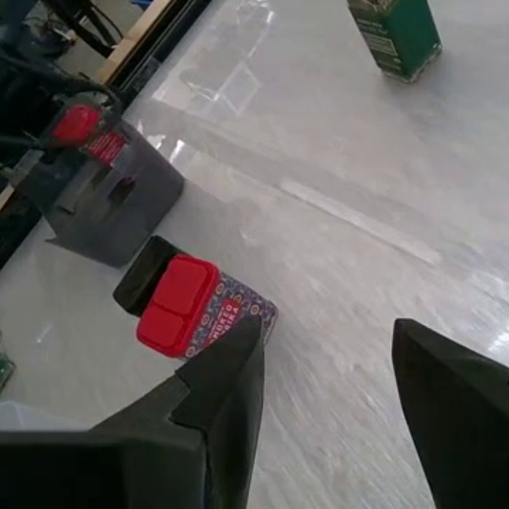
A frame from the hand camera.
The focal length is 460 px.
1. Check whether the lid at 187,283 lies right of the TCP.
No
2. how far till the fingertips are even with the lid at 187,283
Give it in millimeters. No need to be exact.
184 mm
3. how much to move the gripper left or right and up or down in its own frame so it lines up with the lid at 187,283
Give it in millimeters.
78 mm left; 68 mm down
